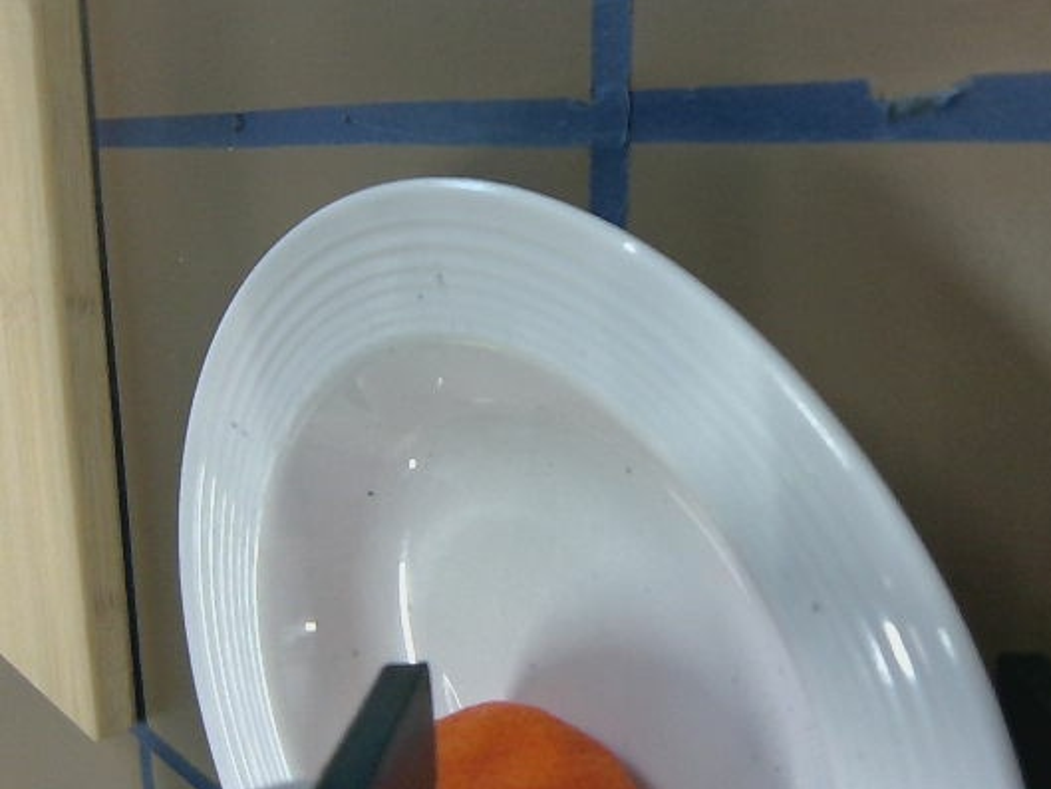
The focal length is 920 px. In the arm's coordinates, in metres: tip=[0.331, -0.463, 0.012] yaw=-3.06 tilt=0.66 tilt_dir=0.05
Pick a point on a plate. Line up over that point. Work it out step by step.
Plate: at (491, 450)
Going straight down, the gripper lands at: (742, 656)
Error right in the picture ≈ -0.061 m
Error up in the picture ≈ 0.033 m
Picture right, in the arm's axes = (cos(yaw), sin(yaw)) = (cos(-3.06), sin(-3.06)) = (-0.997, -0.082)
Picture up, in the arm's axes = (-sin(yaw), cos(yaw)) = (0.082, -0.997)
Move = error right * picture right + error up * picture up = -0.061 * (-0.997, -0.082) + 0.033 * (0.082, -0.997) = (0.064, -0.028) m
Goal = tip + move = (0.331, -0.463) + (0.064, -0.028) = (0.395, -0.491) m
Distance to move = sqrt(0.064^2 + (-0.028)^2) = 0.070 m
Lined up already (within 0.02 m)? 0.070 >= 0.02, so no
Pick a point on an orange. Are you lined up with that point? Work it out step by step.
Orange: at (513, 764)
Going straight down, the gripper lands at: (742, 656)
Error right in the picture ≈ -0.039 m
Error up in the picture ≈ -0.024 m
Picture right, in the arm's axes = (cos(yaw), sin(yaw)) = (cos(-3.06), sin(-3.06)) = (-0.997, -0.082)
Picture up, in the arm's axes = (-sin(yaw), cos(yaw)) = (0.082, -0.997)
Move = error right * picture right + error up * picture up = -0.039 * (-0.997, -0.082) + (-0.024) * (0.082, -0.997) = (0.037, 0.027) m
Goal = tip + move = (0.331, -0.463) + (0.037, 0.027) = (0.368, -0.436) m
Distance to move = sqrt(0.037^2 + 0.027^2) = 0.046 m
Lined up (within 0.02 m)? 0.046 >= 0.02, so no
